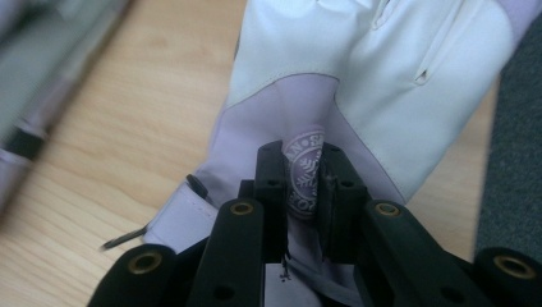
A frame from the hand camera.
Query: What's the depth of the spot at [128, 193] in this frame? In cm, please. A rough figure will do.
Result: Measured from the camera, the spot at [128, 193] is 18 cm away.
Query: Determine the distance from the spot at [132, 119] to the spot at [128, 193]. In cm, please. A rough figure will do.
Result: The distance of the spot at [132, 119] from the spot at [128, 193] is about 5 cm.
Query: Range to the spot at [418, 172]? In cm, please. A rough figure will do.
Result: The estimated depth of the spot at [418, 172] from the camera is 12 cm.
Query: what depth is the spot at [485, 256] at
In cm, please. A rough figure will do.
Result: The range from the camera to the spot at [485, 256] is 6 cm.
